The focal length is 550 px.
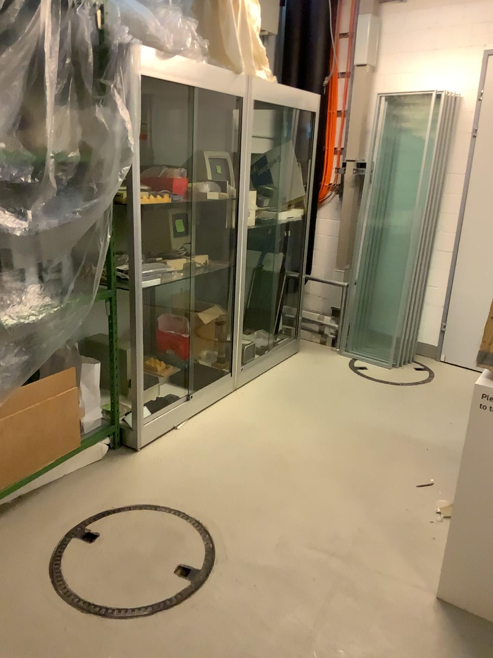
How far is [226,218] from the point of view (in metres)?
3.66

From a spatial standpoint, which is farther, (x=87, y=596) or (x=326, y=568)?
(x=326, y=568)

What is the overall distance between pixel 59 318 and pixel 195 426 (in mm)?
1222

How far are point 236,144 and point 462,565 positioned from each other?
2746mm

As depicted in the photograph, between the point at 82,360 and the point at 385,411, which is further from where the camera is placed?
the point at 385,411

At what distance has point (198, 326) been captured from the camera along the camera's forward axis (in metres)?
3.79

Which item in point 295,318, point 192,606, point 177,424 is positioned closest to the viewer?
point 192,606

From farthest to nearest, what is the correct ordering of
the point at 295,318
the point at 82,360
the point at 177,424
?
the point at 295,318 → the point at 177,424 → the point at 82,360

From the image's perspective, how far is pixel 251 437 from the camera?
3174 mm

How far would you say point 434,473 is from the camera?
2.85 meters

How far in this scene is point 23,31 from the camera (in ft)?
7.05

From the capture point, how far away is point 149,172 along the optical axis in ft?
9.71

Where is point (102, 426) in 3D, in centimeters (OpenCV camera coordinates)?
(-75, 55, 288)

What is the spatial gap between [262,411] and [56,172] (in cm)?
193

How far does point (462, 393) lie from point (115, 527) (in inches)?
104

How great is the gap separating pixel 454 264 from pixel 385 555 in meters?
2.74

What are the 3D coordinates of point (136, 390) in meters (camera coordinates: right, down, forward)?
(-0.58, 0.37, 2.90)

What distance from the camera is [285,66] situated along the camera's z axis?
455 centimetres

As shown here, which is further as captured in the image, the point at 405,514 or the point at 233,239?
the point at 233,239

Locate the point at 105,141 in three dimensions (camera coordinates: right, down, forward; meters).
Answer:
(-0.64, -0.82, 2.48)

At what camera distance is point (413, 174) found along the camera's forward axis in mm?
4055

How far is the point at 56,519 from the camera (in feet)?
7.82

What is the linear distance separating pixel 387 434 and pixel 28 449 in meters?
1.99
